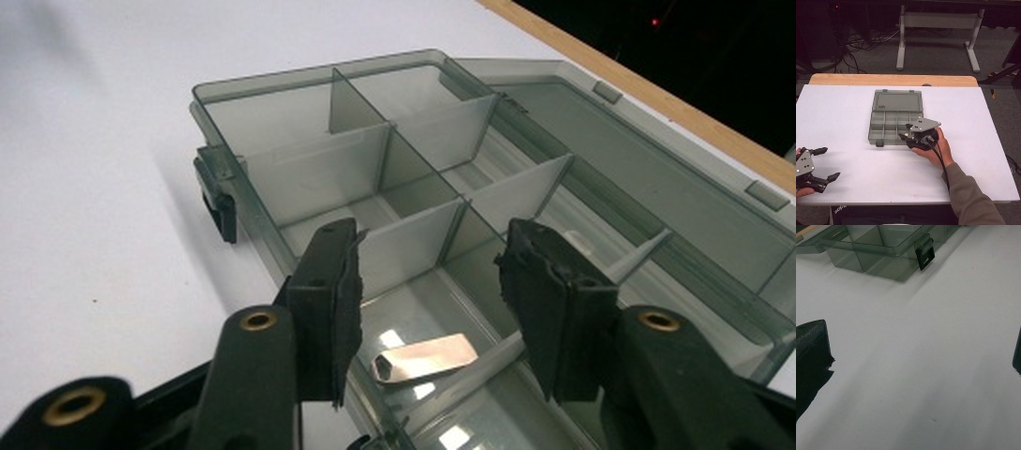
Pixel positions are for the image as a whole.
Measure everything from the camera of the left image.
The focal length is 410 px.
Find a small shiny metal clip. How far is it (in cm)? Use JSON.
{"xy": [424, 359], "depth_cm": 14.2}
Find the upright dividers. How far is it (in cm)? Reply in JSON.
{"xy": [404, 241], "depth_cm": 14.2}
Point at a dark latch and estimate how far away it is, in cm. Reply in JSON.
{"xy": [222, 202], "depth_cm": 14.5}
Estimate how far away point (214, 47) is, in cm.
26.7
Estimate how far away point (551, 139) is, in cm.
18.0
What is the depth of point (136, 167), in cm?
18.6
